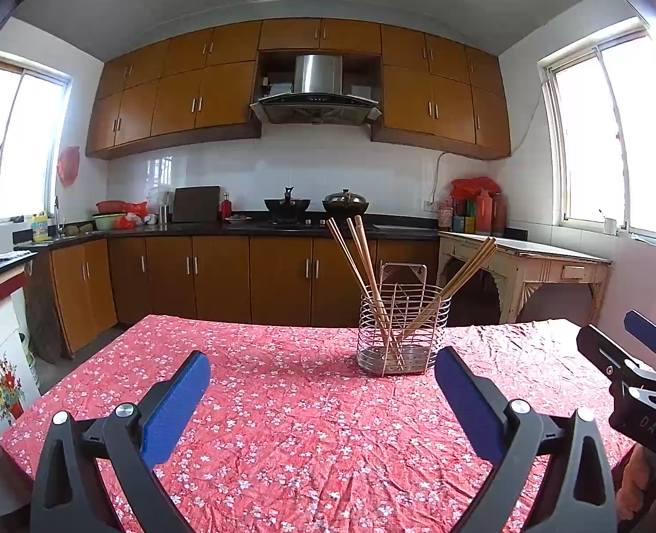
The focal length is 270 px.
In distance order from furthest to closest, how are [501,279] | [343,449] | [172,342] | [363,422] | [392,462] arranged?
[501,279] > [172,342] > [363,422] > [343,449] > [392,462]

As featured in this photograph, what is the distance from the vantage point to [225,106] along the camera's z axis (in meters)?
1.517

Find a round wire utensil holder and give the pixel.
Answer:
(402, 337)

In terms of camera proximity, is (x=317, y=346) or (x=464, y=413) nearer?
(x=464, y=413)

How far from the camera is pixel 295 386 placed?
36.1 centimetres

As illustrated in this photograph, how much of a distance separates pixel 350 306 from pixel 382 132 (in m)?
1.208

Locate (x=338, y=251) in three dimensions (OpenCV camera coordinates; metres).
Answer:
(0.058, -0.086, 1.551)

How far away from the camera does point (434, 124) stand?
160.1 centimetres

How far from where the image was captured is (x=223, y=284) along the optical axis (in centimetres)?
155.6

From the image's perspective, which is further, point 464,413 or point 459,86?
point 459,86

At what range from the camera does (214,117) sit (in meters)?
1.527

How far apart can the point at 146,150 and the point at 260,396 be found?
2.439 m

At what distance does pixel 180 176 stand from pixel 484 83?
2.622 meters

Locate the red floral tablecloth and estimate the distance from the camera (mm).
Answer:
(280, 427), 274 mm

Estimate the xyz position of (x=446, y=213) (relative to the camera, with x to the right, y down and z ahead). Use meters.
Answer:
(0.937, -0.420, 1.976)

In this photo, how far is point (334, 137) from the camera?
76.51 inches

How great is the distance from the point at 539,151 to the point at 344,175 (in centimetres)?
150.8

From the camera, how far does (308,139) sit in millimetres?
1938

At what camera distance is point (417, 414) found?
30.1cm
